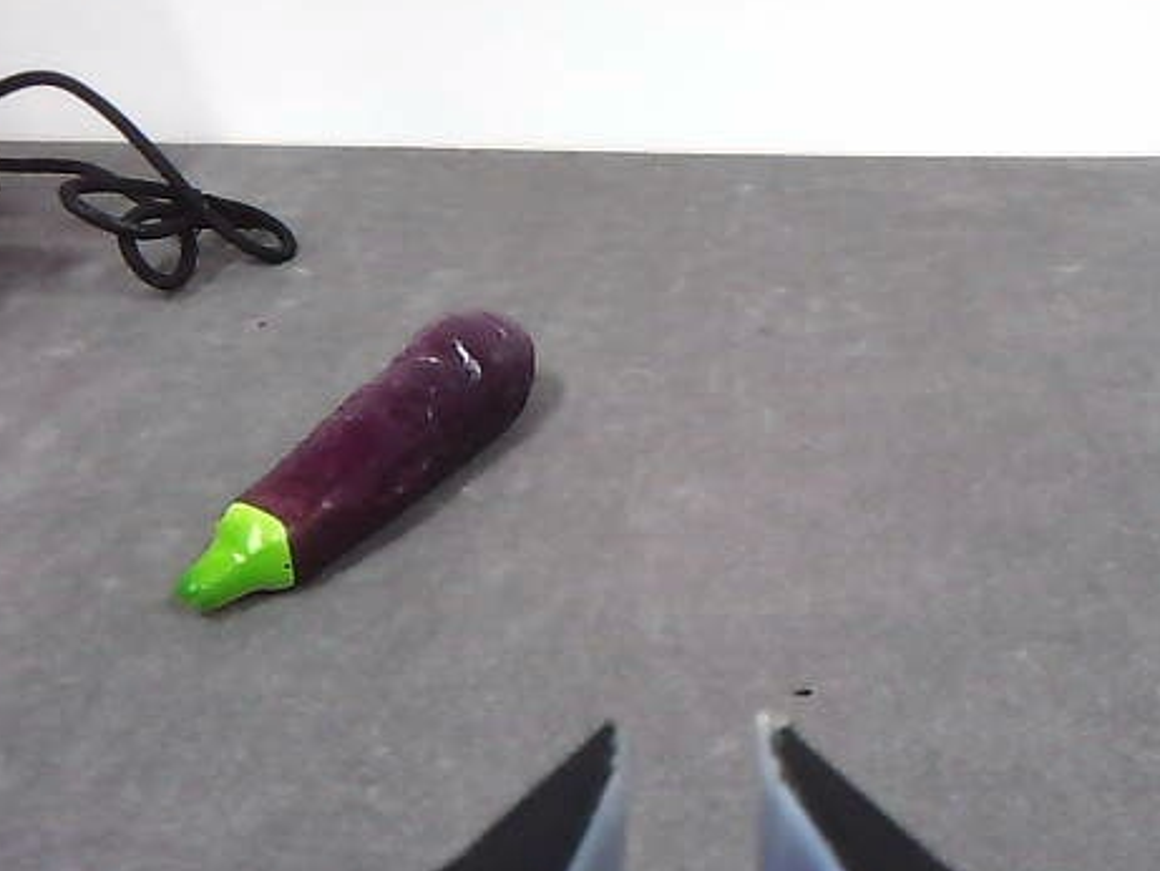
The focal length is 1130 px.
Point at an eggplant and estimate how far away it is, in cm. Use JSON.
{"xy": [451, 393], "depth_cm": 38.6}
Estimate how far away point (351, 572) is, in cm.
35.2
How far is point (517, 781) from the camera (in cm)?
28.2
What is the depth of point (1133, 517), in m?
0.39
